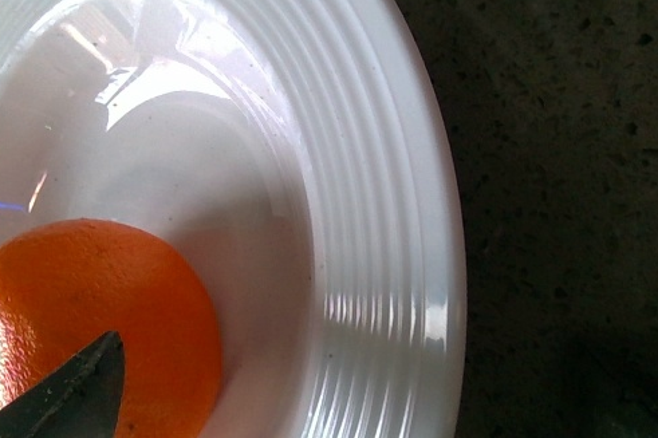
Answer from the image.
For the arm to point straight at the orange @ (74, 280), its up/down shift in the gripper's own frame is 0.002 meters up.
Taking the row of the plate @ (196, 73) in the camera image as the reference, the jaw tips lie below it.
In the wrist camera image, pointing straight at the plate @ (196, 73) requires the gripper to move up.
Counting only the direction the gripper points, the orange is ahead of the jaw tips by 0.019 meters.
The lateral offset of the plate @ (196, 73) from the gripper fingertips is 0.037 meters to the left.
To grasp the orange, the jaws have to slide left.
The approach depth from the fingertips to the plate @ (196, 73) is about 0.070 meters.
